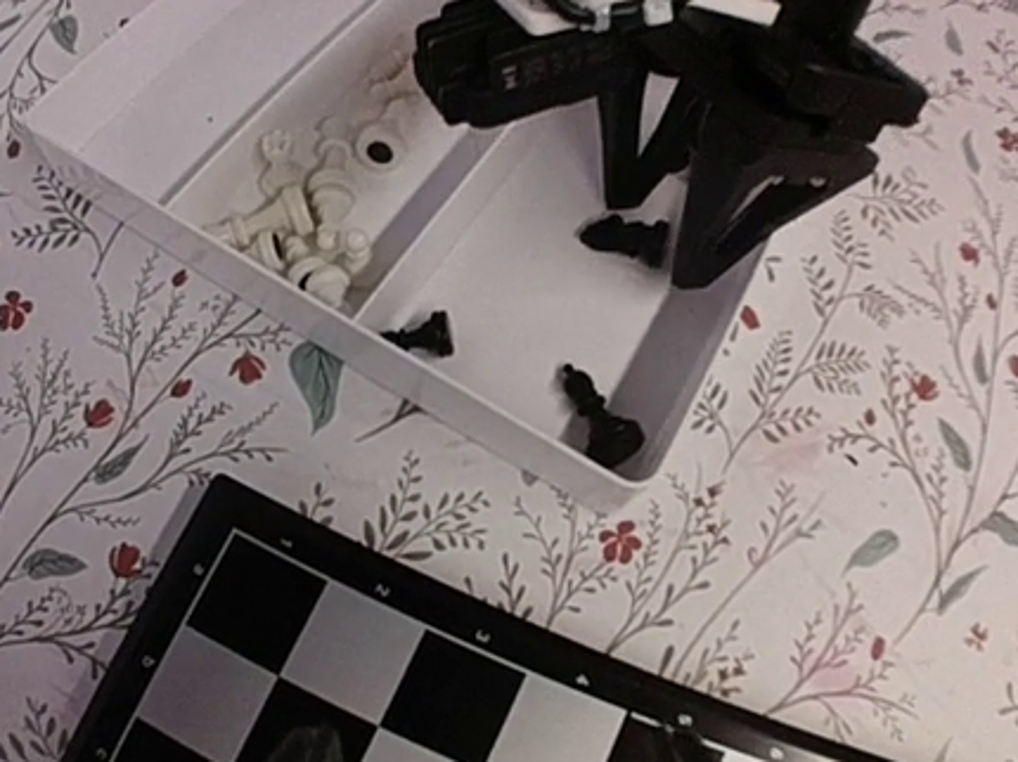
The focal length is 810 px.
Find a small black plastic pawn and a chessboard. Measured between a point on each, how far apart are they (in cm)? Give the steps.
Small black plastic pawn: at (616, 438), depth ≈ 25.4 cm
Chessboard: at (488, 732), depth ≈ 20.9 cm
Offset in the image plane ≈ 8.9 cm
Depth offset = 25.4 − 20.9 = 4.5 cm
Straight-line distance = √(offset in the image plane² + depth offset²) = √(8.9² + 4.5²) = 10.0 cm
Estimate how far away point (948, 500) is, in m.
0.269
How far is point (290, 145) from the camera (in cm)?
28.9
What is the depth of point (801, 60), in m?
0.192
